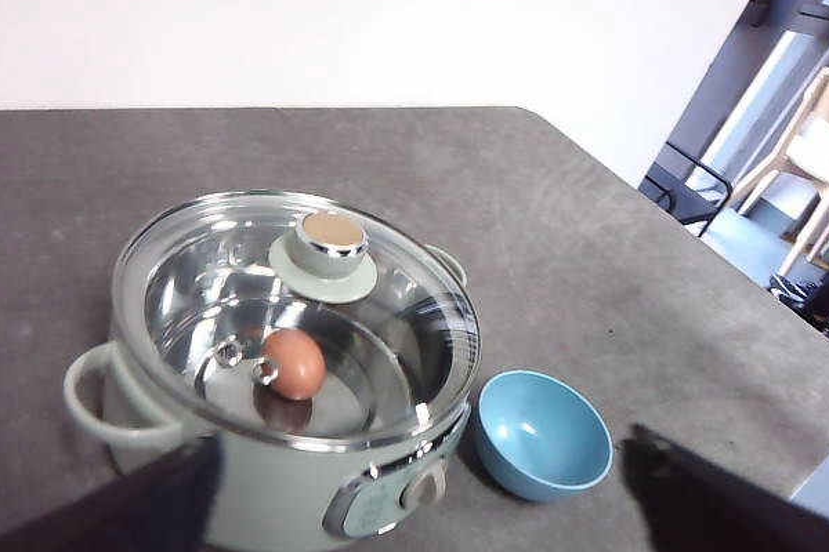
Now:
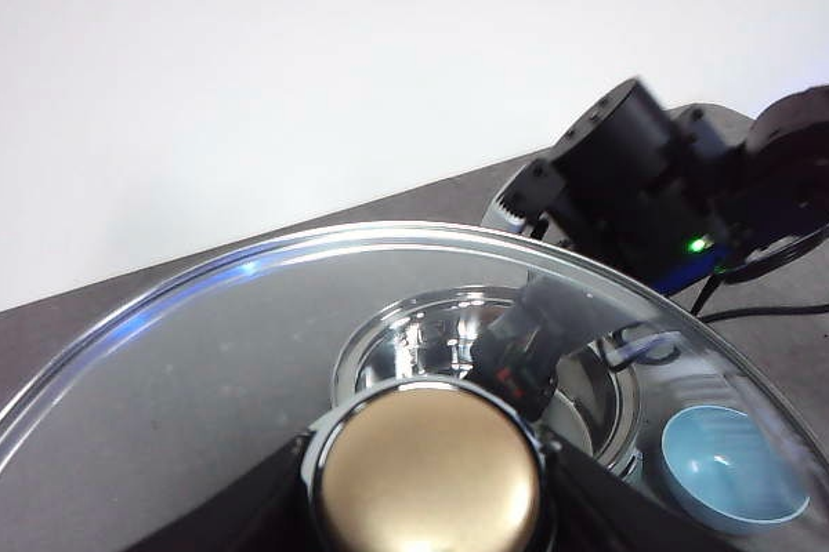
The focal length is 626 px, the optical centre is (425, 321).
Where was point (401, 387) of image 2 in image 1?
moved
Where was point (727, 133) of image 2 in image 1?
[542, 139]
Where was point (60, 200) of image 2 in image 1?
out of view
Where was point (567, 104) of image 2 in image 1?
[407, 66]
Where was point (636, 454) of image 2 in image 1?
[465, 410]
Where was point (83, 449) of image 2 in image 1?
out of view
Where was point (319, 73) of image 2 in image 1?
out of view
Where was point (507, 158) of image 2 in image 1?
[341, 106]
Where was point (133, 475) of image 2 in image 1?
out of view
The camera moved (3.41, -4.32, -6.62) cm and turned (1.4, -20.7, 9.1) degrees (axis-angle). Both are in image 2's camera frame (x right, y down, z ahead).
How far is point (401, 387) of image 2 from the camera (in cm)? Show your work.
In image 1: it moved, so can't triangulate
Estimated depth ~ 11.4 cm
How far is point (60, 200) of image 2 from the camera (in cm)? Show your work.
In image 1: out of view, so can't triangulate
Estimated depth ~ 74.4 cm
